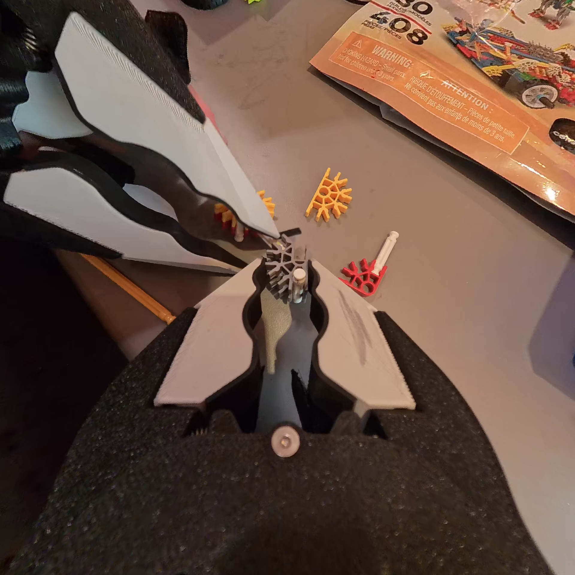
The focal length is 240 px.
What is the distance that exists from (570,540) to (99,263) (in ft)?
0.987

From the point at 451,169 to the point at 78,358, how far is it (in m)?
0.263

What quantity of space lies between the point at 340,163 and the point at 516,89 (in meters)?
0.144

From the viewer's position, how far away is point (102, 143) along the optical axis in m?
0.114

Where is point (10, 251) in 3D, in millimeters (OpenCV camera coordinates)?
(-154, -20, 134)

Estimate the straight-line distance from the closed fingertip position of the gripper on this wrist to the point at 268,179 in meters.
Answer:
0.064

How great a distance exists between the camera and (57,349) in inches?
4.80

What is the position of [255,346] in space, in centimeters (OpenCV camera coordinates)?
(-1.1, 1.9, 7.9)

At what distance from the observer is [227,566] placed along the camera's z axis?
37 mm

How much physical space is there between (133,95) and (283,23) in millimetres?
202

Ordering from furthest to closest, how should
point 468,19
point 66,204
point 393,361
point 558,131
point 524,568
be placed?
1. point 468,19
2. point 558,131
3. point 66,204
4. point 393,361
5. point 524,568

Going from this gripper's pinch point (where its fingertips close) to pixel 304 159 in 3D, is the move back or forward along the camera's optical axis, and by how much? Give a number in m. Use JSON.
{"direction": "forward", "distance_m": 0.021}

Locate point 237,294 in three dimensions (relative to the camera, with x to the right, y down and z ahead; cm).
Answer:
(-2.1, 0.3, 10.2)

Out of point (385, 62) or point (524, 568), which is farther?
point (385, 62)

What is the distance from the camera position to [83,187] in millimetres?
94

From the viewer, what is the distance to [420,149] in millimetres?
178

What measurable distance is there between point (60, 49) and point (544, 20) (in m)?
0.344

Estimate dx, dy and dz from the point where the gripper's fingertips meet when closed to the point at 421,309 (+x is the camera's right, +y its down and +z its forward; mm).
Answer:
(84, 29, -1)

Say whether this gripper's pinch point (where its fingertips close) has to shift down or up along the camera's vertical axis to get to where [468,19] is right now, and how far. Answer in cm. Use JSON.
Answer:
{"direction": "up", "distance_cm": 21.0}

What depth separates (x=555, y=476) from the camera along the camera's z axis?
13.3 cm

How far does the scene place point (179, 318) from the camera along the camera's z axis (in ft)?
0.294

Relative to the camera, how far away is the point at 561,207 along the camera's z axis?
0.496 feet

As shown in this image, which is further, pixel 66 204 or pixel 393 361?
pixel 66 204

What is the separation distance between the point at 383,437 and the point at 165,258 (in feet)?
0.380

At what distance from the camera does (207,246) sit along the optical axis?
132 millimetres

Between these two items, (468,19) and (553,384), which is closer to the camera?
(553,384)

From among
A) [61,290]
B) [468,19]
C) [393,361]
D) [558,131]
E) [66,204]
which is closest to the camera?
[393,361]
